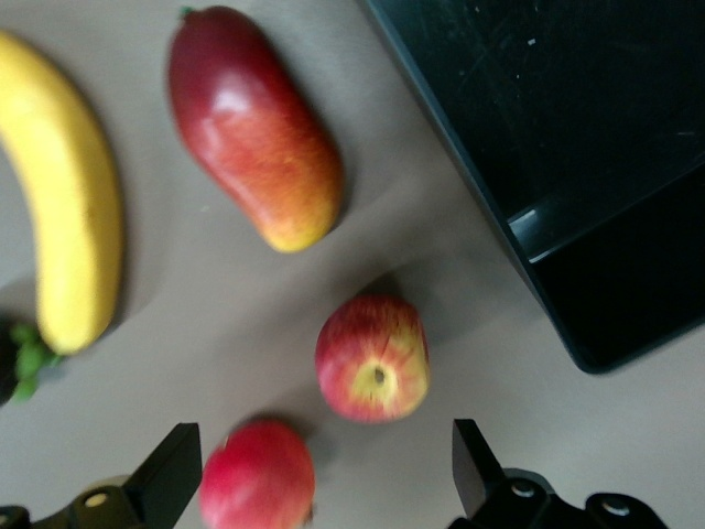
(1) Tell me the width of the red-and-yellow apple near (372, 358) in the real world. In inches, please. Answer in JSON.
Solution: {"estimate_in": 2.5}
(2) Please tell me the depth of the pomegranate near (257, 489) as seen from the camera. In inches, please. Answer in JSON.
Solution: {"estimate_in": 10.5}
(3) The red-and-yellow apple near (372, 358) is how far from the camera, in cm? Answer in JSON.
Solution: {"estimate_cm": 23.1}
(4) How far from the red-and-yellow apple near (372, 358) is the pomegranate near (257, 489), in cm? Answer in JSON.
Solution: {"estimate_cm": 12.0}
